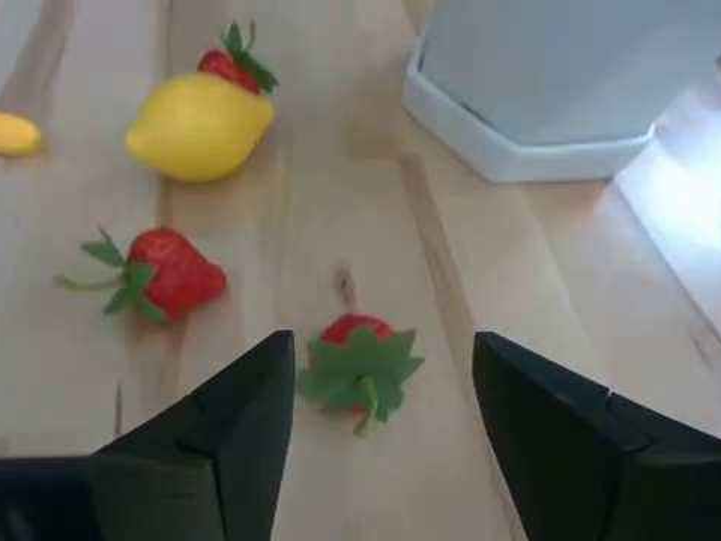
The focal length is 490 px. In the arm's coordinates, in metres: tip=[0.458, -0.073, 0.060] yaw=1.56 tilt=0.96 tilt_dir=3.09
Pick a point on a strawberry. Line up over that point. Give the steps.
Strawberry: pixel (359, 361)
Going straight down, the gripper lands at: (373, 427)
Error right in the image ~ -0.005 m
Error up in the image ~ 0.014 m
Image right, in the arm's axes = (cos(yaw), sin(yaw)) = (cos(1.56), sin(1.56)) = (0.011, 1.000)
Image up, in the arm's axes = (-sin(yaw), cos(yaw)) = (-1.000, 0.011)
Move = error right * image right + error up * image up = -0.005 * (0.011, 1.000) + 0.014 * (-1.000, 0.011) = (-0.014, -0.005) m
Goal = tip + move = (0.458, -0.073) + (-0.014, -0.005) = (0.444, -0.078) m
Length of the move = sqrt((-0.014)**2 + (-0.005)**2) = 0.015 m
Lined up to begin with (within 0.02 m)? 0.015 < 0.02, so yes
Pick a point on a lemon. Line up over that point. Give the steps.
Lemon: pixel (199, 128)
Going straight down, the gripper lands at: (373, 427)
Error right in the image ~ -0.069 m
Error up in the image ~ 0.108 m
Image right, in the arm's axes = (cos(yaw), sin(yaw)) = (cos(1.56), sin(1.56)) = (0.011, 1.000)
Image up, in the arm's axes = (-sin(yaw), cos(yaw)) = (-1.000, 0.011)
Move = error right * image right + error up * image up = -0.069 * (0.011, 1.000) + 0.108 * (-1.000, 0.011) = (-0.109, -0.068) m
Goal = tip + move = (0.458, -0.073) + (-0.109, -0.068) = (0.349, -0.141) m
Length of the move = sqrt((-0.109)**2 + (-0.068)**2) = 0.128 m
Lined up to begin with (within 0.02 m)? 0.128 >= 0.02, so no
